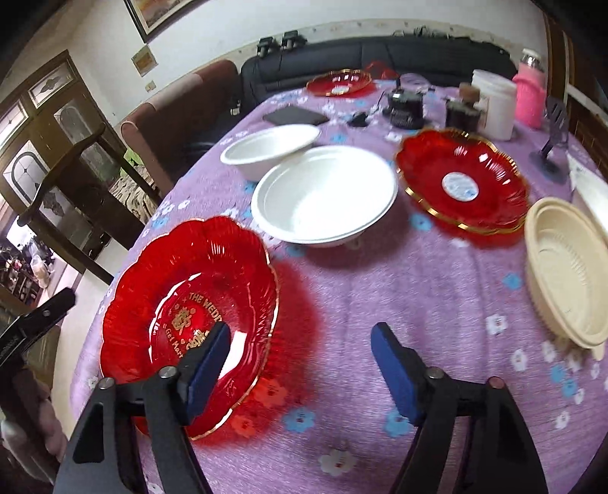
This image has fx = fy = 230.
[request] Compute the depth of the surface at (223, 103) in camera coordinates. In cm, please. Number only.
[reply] 126.7
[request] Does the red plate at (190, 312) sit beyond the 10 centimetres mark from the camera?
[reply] yes
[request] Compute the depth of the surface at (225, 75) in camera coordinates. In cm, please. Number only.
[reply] 120.5
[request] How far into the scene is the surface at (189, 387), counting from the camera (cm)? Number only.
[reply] 6.6
